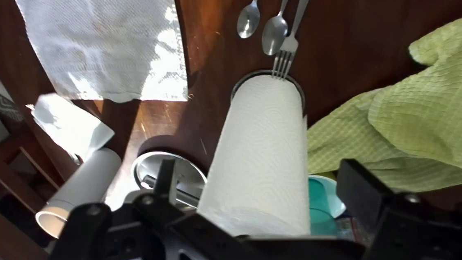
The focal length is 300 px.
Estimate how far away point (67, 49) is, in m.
0.55
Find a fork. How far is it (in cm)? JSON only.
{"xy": [286, 54], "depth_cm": 45.6}
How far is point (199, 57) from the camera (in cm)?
49.7
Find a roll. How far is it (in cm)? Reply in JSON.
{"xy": [83, 190], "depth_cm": 59.6}
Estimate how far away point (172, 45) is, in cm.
49.2
